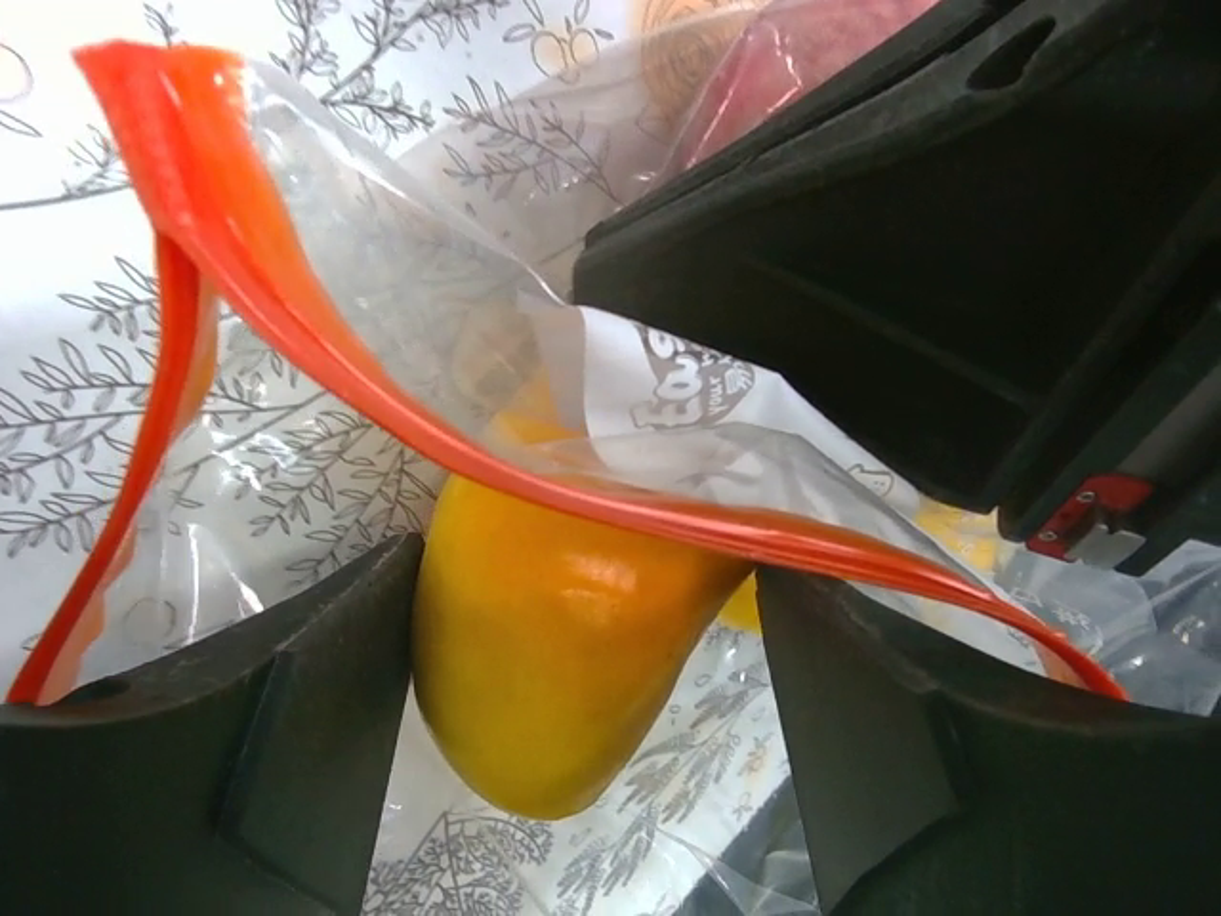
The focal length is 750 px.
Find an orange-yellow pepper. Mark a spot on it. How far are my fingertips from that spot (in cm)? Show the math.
Where the fingertips would meet: at (588, 555), depth ≈ 14.9 cm
Orange-yellow pepper: at (554, 649), depth ≈ 11.9 cm
Ahead = object depth - fingertip depth = 11.9 - 14.9 = -3.0 cm
Right of the fingertips ≈ -0.5 cm
Down from the fingertips ≈ 1.1 cm
Total distance = √(ahead² + right² + down²) = √((-3.0)² + (-0.5)² + 1.1²) = 3.2 cm
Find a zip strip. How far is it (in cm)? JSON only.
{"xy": [376, 394], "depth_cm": 7.9}
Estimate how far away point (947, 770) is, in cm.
6.9
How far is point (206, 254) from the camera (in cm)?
7.1
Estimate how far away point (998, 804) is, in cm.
6.1
